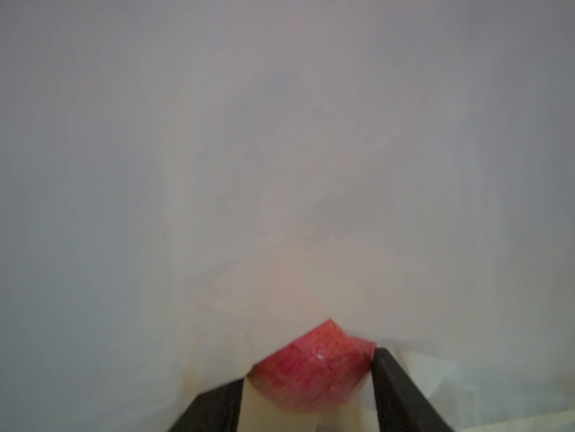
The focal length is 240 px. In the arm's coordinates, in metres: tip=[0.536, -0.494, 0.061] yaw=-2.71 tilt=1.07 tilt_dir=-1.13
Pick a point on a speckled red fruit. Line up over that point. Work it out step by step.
Speckled red fruit: at (313, 370)
Spot straight below the gripper: (307, 361)
Gap right in the picture ≈ 0.001 m
Gap up in the picture ≈ -0.004 m
Picture right, in the arm's axes = (cos(yaw), sin(yaw)) = (cos(-2.71), sin(-2.71)) = (-0.908, -0.418)
Picture up, in the arm's axes = (-sin(yaw), cos(yaw)) = (0.418, -0.908)
Move = gap right · picture right + gap up · picture up = 0.001 · (-0.908, -0.418) + (-0.004) · (0.418, -0.908) = (-0.003, 0.003) m
New position = tip + move = (0.536, -0.494) + (-0.003, 0.003) = (0.533, -0.491) m
Length of the move = √((-0.003)² + 0.003²) = 0.004 m
Lined up before moving (within 0.02 m)? 0.004 < 0.02, so yes
